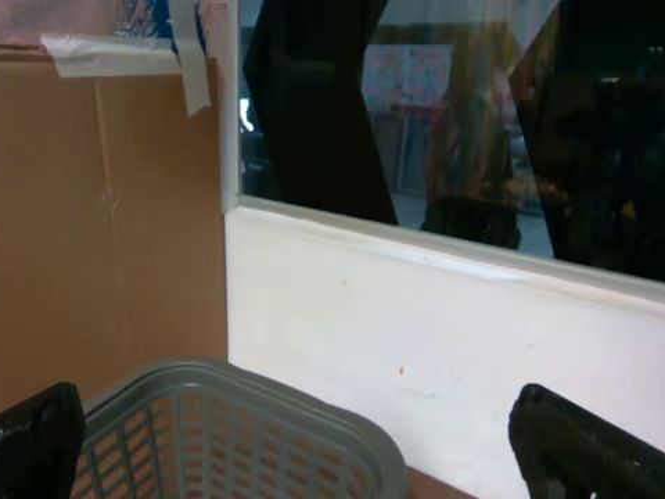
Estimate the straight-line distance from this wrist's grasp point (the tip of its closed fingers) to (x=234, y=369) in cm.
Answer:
42.1

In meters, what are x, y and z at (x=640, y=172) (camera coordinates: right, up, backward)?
(0.347, 0.087, -0.537)

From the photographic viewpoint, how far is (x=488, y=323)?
62.5cm

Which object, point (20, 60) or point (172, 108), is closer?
point (20, 60)

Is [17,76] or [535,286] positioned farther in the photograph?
[535,286]

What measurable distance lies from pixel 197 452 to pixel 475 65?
58.8cm

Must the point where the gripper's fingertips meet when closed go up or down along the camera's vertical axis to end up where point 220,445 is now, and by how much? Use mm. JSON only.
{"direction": "down", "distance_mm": 192}

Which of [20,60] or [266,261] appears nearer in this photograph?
[20,60]

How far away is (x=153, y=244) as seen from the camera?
655 millimetres

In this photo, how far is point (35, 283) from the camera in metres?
0.503

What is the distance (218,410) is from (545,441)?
18.32 inches

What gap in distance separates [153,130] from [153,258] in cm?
18.8

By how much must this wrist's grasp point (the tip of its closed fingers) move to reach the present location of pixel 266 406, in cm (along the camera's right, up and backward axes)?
(-6.0, -13.0, -36.9)

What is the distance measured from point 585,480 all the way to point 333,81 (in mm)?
673

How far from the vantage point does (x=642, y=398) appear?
55.9 cm

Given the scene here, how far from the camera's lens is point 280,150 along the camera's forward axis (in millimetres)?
758

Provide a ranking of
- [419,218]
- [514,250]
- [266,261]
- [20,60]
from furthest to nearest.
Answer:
[266,261] > [419,218] > [514,250] > [20,60]

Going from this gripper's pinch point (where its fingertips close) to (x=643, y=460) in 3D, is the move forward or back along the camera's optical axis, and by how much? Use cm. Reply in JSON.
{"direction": "back", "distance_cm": 3.0}

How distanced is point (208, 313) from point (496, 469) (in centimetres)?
52.3

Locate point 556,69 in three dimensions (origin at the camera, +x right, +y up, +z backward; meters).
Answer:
(0.261, 0.210, -0.549)

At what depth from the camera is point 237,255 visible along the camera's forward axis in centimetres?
80.7

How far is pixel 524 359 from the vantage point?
0.614 meters

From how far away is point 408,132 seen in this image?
0.649m

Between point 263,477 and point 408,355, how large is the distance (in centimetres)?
29.3

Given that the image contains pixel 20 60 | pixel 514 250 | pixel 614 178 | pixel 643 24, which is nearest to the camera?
pixel 20 60

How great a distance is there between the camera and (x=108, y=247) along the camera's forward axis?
23.05 inches

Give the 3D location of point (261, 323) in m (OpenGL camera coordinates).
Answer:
(-0.133, -0.137, -0.825)
